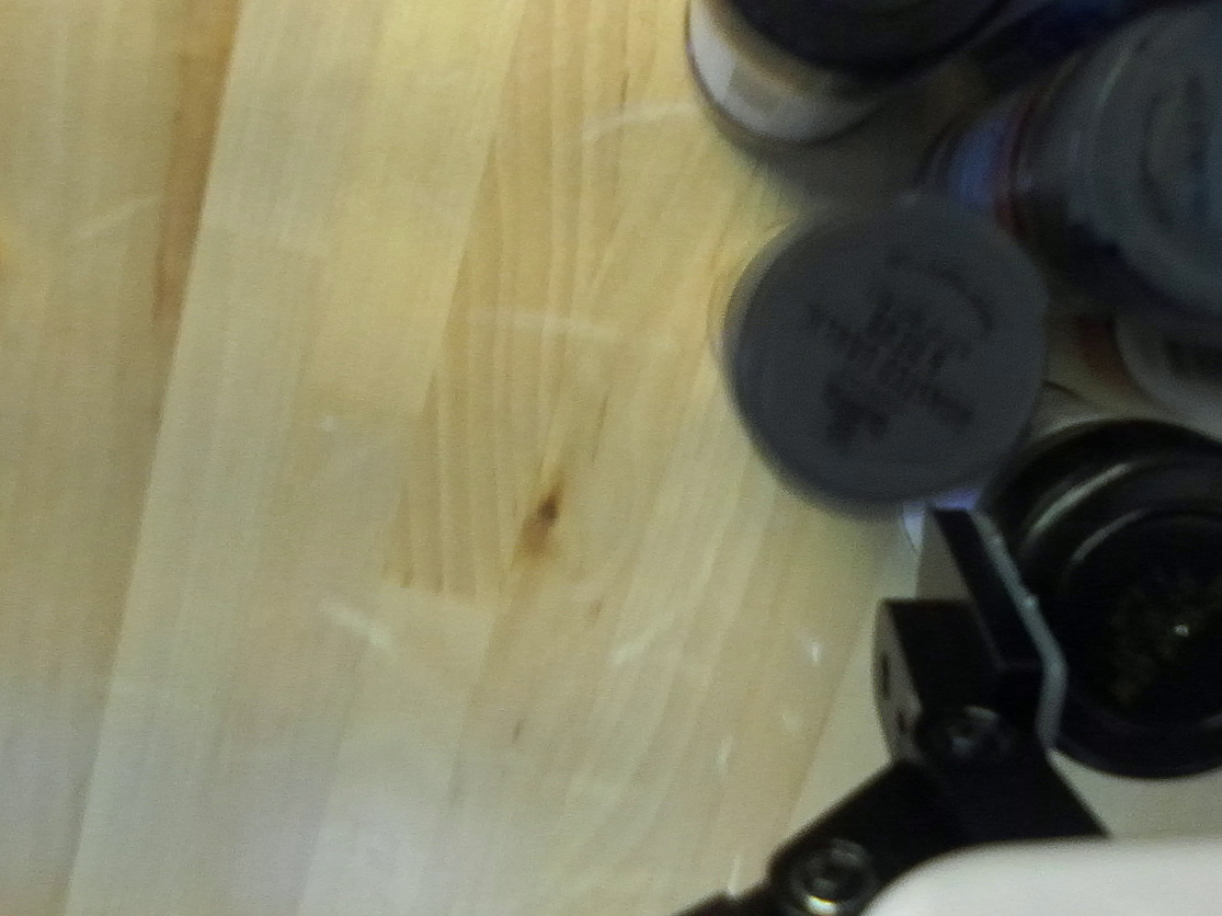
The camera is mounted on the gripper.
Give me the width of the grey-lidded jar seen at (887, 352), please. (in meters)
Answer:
0.043
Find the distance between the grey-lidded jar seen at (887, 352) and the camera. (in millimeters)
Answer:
152
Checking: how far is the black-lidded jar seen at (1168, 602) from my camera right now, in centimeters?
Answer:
15.4
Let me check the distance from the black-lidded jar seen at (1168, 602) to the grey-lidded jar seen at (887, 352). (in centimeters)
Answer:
5.0
